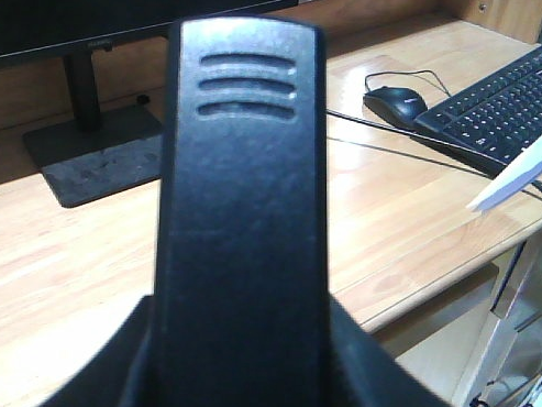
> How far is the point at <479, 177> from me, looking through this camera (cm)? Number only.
66.8
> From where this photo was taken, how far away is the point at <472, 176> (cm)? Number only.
67.0
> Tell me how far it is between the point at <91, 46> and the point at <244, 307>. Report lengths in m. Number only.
0.531
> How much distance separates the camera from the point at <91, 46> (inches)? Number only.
21.8
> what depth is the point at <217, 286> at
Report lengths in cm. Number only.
8.9
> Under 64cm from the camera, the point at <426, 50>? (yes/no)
No
